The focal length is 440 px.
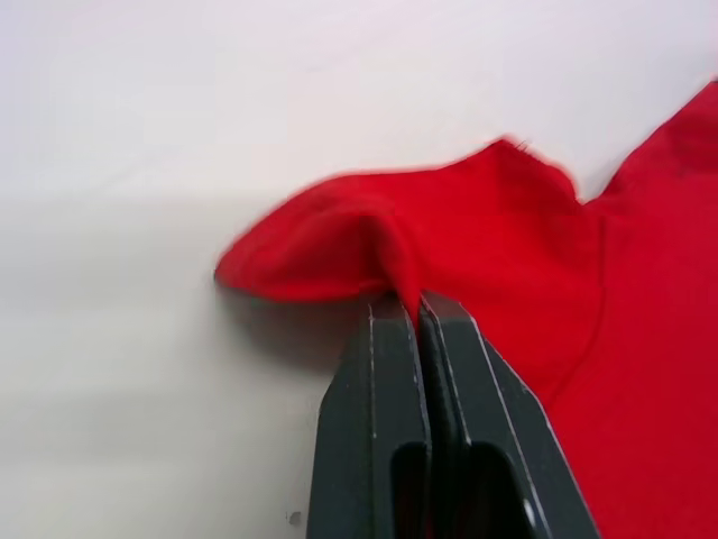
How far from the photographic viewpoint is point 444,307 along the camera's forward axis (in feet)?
0.25

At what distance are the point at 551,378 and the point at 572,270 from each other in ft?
0.11

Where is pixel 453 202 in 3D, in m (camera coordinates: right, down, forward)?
(0.028, -0.020, 0.132)

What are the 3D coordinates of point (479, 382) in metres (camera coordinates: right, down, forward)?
(0.017, 0.016, 0.063)

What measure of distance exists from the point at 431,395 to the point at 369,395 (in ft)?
0.04

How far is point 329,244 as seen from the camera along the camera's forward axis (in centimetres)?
9.3

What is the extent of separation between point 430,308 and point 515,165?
8.2cm

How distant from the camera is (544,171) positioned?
137mm

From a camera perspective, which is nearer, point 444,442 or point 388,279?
point 444,442

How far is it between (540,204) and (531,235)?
11 millimetres

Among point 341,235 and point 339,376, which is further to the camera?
point 341,235

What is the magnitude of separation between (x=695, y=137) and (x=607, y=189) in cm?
5.3

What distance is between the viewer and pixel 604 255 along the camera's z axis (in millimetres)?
128

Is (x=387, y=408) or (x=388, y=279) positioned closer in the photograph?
(x=387, y=408)

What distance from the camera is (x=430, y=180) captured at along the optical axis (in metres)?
0.14

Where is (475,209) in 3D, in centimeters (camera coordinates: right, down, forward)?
(3.5, -1.8, 13.2)

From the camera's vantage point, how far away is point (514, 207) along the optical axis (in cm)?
13.4

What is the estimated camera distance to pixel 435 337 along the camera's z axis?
0.07m

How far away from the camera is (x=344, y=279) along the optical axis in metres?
0.10

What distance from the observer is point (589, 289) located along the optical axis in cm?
12.1
